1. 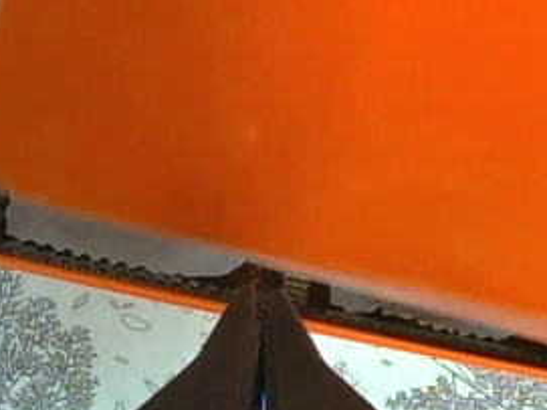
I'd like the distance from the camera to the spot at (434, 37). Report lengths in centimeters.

Around 18.2 centimeters

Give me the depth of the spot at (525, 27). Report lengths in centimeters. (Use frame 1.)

Around 18.4 centimeters

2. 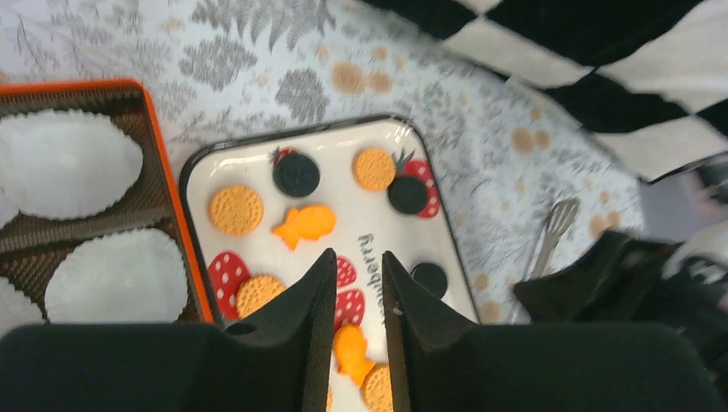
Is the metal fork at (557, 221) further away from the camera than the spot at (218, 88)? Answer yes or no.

Yes

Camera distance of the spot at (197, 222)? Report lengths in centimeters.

Around 33.5 centimeters

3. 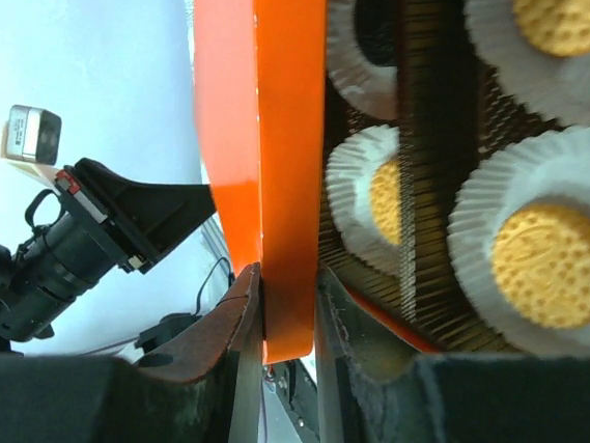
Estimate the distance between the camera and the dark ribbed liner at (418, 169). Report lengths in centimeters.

Around 20.0 centimeters

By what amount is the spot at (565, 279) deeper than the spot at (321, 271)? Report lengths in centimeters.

Around 3.8 centimeters

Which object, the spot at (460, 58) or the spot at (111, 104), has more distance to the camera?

The spot at (111, 104)

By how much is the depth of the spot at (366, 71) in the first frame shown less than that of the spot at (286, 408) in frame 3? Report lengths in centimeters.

40.1 centimeters

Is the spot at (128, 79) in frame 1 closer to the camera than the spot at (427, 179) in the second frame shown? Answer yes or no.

Yes

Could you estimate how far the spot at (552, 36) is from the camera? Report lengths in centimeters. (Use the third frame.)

Around 15.9 centimeters

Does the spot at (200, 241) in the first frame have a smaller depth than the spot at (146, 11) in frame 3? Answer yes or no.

Yes

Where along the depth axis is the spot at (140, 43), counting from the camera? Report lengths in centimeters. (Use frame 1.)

Around 17.3 centimeters

